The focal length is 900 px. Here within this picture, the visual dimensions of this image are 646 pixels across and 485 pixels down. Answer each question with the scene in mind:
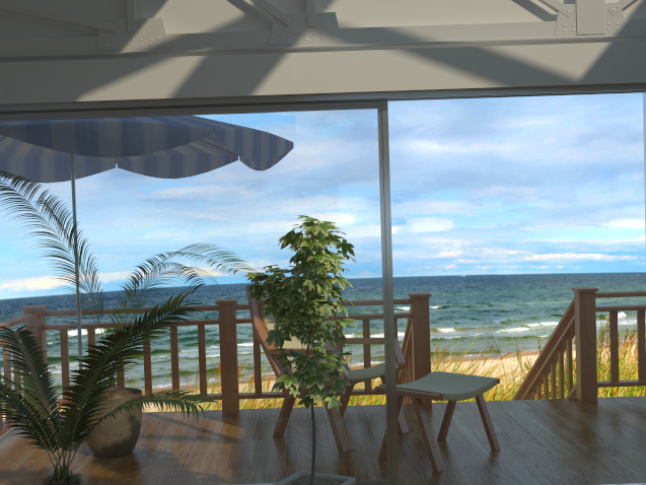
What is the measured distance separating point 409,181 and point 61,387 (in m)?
7.16

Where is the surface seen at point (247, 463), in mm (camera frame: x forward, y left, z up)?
(4551, 382, -1121)

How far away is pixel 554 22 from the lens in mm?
4461

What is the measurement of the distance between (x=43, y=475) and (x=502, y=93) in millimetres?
2997

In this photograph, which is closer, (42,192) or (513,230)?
(42,192)

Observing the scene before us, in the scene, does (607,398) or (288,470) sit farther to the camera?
(607,398)

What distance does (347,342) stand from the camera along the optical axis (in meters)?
4.55

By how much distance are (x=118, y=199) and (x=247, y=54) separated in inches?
38.3

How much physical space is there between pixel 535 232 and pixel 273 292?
7.61 meters

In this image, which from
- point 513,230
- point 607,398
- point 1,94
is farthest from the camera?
point 513,230

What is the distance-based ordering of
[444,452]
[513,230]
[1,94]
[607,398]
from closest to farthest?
[1,94] → [444,452] → [607,398] → [513,230]

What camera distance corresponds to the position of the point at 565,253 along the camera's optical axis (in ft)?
36.1

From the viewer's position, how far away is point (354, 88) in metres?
4.40

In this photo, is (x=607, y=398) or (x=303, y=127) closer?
(x=303, y=127)

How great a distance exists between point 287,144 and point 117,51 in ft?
3.13

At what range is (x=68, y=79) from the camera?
435 centimetres

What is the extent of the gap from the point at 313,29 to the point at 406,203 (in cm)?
679

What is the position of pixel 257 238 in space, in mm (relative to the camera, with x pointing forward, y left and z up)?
(4523, 333, 18)

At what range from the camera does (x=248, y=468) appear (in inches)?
179

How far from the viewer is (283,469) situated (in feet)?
15.0

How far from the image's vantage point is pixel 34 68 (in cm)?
435

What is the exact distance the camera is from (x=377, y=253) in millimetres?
4542

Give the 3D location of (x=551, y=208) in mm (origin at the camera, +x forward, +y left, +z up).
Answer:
(11009, -2767, 411)
